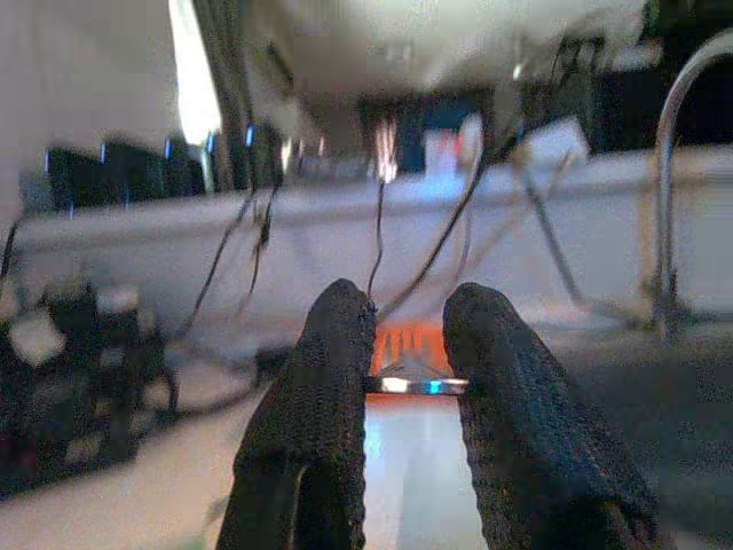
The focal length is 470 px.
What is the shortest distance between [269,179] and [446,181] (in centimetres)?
24.1

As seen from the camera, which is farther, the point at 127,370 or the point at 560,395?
the point at 127,370

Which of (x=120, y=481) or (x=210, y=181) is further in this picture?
(x=210, y=181)

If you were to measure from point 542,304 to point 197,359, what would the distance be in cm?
46.6

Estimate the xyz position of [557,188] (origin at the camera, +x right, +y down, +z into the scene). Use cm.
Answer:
(23.8, -11.4, 59.2)

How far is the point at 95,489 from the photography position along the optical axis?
0.357 meters

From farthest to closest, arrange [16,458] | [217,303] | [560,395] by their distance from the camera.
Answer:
1. [217,303]
2. [16,458]
3. [560,395]

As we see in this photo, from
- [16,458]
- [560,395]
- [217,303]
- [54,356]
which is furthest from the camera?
[217,303]

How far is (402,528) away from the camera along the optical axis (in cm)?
27.0

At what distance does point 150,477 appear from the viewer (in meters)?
0.369

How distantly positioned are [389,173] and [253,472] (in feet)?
1.926

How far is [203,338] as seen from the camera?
24.73 inches

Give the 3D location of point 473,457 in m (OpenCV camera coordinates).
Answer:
(0.018, 0.032, 0.082)

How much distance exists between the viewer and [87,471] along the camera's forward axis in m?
0.378

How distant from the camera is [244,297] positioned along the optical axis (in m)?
0.628

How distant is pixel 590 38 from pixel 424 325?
25.00 inches

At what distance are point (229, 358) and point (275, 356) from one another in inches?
3.04

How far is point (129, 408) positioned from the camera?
474mm

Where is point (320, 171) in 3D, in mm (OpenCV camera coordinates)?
(-62, -129, 563)

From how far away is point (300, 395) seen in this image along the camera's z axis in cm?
6.7

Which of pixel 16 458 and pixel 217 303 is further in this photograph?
pixel 217 303

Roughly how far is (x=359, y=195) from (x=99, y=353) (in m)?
0.365

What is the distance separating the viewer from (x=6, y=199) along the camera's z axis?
0.634 metres
